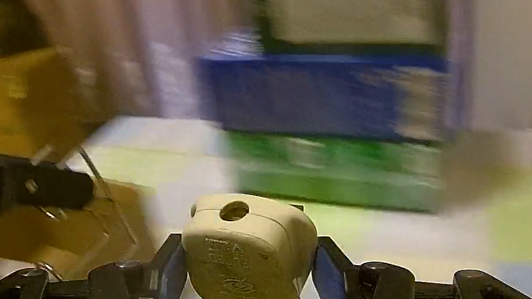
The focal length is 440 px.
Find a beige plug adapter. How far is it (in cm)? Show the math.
Pixel: (249, 249)
Edges: (182, 240), (309, 272)
Size in pixels = √((309 - 182)² + (272 - 240)²) = 131 px
True size ≈ 3.9 cm
Distance = focal length × true size / size in pixels = 440 × 3.9 / 131 = 13.1 cm
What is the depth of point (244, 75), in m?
0.481
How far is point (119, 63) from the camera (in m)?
1.832
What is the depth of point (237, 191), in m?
0.577
